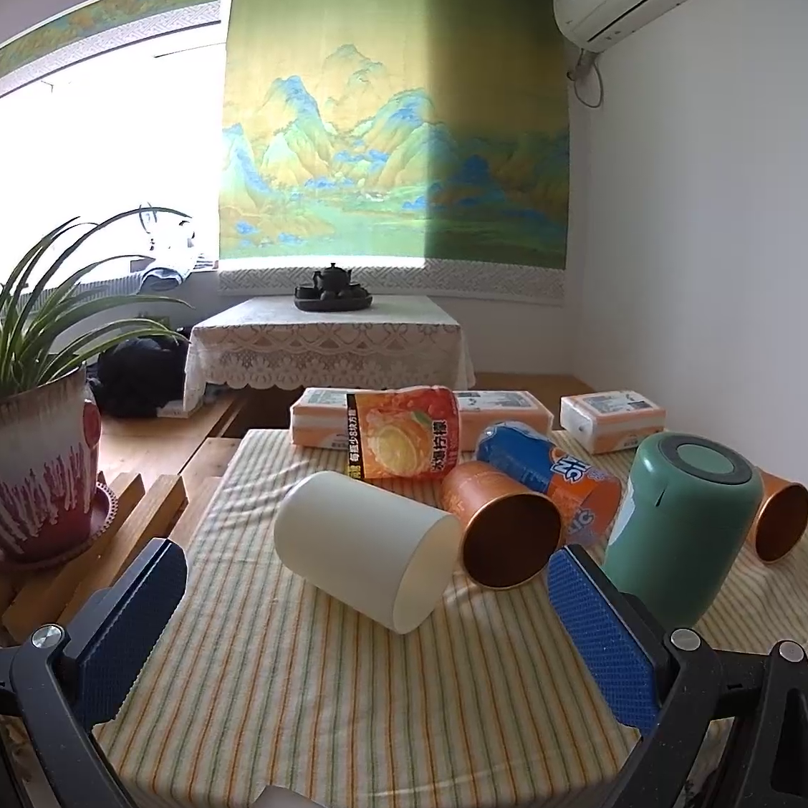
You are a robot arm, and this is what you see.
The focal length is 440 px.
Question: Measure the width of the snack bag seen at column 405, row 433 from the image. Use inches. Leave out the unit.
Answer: 3.7

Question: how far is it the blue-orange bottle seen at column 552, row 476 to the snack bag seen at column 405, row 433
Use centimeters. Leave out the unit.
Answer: 12.6

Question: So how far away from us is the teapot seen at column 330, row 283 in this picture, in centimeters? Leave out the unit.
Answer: 131.7

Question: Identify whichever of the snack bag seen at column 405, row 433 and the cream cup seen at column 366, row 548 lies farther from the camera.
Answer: snack bag

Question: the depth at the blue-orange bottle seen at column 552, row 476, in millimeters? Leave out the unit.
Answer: 305

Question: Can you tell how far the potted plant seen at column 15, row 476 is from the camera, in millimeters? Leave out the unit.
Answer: 233

